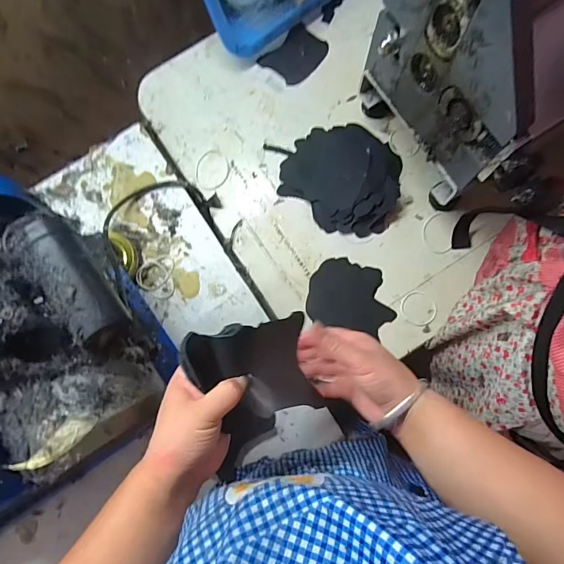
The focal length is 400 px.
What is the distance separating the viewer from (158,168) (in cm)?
55.9

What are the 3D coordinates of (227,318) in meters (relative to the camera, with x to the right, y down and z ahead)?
(-0.073, 0.050, 0.528)

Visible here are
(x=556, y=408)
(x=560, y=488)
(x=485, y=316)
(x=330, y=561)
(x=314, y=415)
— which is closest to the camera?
(x=330, y=561)

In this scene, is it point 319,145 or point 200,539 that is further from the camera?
point 319,145

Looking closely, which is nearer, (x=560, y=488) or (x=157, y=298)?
(x=560, y=488)

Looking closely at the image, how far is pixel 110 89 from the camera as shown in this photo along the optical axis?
2.628 ft

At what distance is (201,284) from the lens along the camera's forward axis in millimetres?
534

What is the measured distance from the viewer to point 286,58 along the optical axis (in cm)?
61.4

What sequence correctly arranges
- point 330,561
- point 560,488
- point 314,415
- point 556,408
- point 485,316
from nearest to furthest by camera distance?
point 330,561 < point 560,488 < point 556,408 < point 485,316 < point 314,415

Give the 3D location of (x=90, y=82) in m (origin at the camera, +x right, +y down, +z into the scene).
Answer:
(-0.352, -0.364, 0.767)

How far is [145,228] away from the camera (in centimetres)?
54.6

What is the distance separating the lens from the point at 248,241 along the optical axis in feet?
1.837

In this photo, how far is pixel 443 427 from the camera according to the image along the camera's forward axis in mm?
329

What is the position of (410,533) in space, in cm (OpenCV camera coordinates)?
(6.4, 12.6, 19.0)

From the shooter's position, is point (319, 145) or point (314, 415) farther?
point (319, 145)

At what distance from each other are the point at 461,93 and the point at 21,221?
412mm

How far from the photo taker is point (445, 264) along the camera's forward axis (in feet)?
1.801

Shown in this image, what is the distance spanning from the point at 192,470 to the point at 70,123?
76.7 cm

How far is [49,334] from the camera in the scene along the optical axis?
330 millimetres

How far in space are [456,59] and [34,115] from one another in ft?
2.368

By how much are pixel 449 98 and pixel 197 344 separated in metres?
0.350

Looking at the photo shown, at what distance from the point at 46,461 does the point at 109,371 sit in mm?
83

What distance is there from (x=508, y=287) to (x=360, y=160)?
0.243 metres
